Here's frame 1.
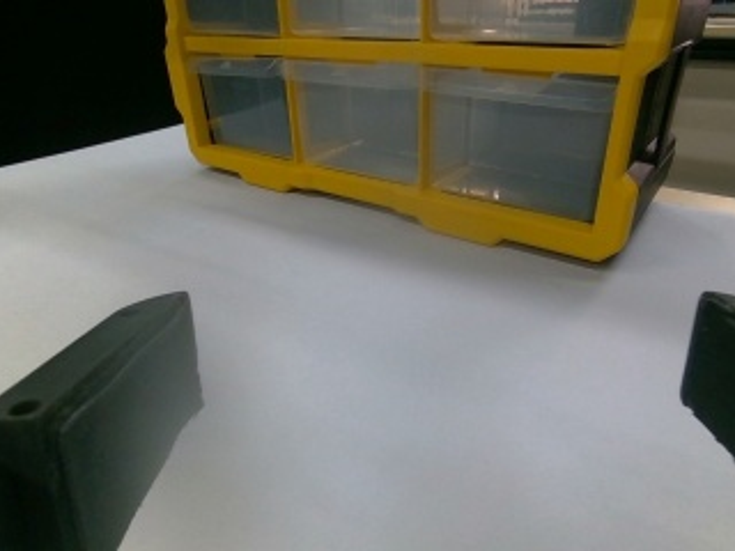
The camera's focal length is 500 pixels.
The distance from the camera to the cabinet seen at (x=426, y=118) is 32.3 cm.
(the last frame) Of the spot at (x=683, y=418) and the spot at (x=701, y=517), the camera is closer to the spot at (x=701, y=517).
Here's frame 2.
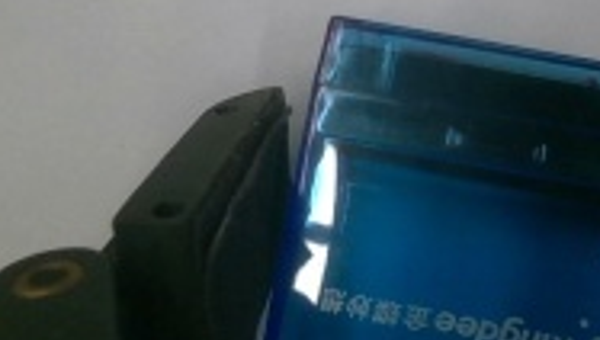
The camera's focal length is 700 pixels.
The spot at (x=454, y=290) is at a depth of 8.9 cm.
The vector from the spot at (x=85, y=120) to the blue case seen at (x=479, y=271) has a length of 7.0 cm.
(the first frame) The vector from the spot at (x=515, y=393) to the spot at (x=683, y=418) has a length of 6.4 cm.
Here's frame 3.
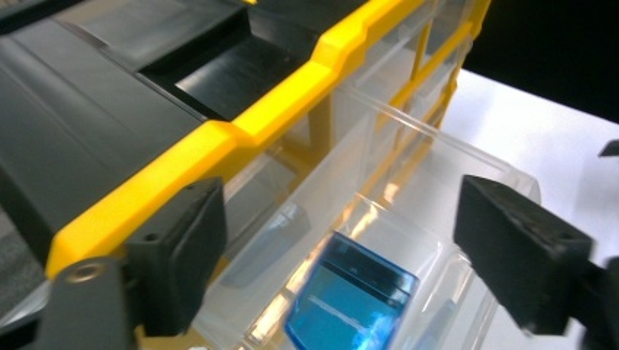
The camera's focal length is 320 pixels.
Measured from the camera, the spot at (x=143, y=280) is 6.4 cm away.
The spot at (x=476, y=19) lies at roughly 32.4 cm from the camera.
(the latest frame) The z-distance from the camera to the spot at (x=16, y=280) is 102.7 cm.
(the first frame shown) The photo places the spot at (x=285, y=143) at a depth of 41.6 cm.
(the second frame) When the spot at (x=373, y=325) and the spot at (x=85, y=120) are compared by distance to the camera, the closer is the spot at (x=373, y=325).
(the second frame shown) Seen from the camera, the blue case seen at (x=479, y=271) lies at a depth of 8.9 cm.
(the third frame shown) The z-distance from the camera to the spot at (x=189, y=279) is 7.1 cm.
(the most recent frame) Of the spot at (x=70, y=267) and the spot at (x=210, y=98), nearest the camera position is the spot at (x=70, y=267).
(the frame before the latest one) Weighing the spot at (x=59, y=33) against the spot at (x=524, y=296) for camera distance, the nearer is the spot at (x=524, y=296).
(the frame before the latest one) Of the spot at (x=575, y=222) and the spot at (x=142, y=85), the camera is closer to the spot at (x=575, y=222).
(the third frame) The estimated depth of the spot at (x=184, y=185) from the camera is 10.4 cm.
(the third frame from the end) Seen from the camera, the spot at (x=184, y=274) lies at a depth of 30.8 cm.
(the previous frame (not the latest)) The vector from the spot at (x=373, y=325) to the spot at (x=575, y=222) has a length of 2.9 cm.
